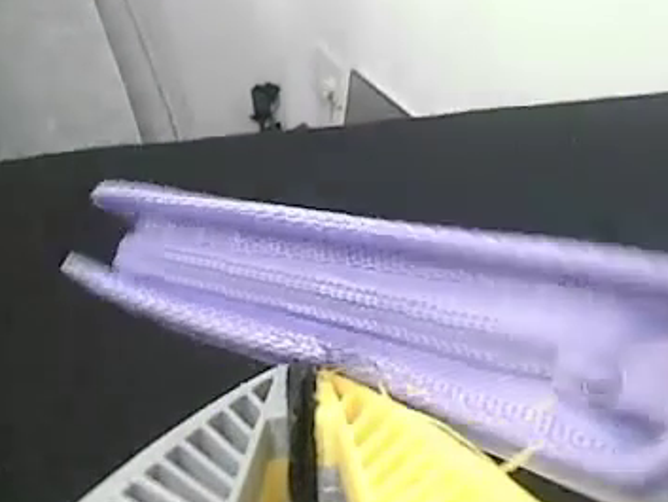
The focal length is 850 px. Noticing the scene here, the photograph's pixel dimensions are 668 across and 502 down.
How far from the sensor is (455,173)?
48.6 cm

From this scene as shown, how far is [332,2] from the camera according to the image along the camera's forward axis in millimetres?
1638

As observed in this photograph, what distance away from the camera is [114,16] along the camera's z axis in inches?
22.16

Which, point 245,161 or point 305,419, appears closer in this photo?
point 305,419

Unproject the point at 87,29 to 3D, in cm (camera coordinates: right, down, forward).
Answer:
(-15.3, -13.8, 54.9)

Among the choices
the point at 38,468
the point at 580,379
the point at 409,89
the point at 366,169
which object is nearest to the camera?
the point at 580,379

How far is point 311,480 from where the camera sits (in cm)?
12.8

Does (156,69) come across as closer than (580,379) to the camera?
No

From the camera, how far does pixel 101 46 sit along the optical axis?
557mm

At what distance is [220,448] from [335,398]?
2.3 centimetres

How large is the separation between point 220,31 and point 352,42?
1.161 feet

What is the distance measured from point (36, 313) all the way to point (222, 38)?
1.55 meters

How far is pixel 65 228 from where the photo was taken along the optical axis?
1.403 ft

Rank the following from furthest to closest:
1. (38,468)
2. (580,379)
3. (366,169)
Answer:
(366,169), (38,468), (580,379)

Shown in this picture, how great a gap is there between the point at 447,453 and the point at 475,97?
4.102ft

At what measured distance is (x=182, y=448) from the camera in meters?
0.11

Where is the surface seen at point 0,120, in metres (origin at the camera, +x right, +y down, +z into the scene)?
(-0.203, -0.080, 0.544)

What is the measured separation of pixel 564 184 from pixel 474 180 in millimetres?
53

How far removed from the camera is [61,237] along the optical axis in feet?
1.38

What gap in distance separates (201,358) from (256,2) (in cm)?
152.1

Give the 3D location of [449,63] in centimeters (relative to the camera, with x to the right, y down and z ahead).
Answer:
(18.5, -30.1, 135.7)

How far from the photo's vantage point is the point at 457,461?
11.0 centimetres
